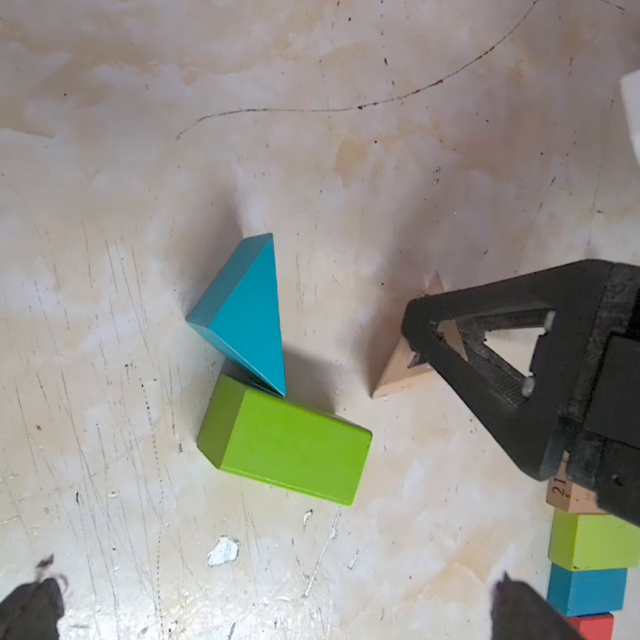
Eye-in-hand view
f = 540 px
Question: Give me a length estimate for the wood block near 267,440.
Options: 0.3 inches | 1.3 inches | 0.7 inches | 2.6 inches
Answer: 2.6 inches

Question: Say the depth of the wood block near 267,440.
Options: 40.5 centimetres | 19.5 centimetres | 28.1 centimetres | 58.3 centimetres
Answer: 19.5 centimetres

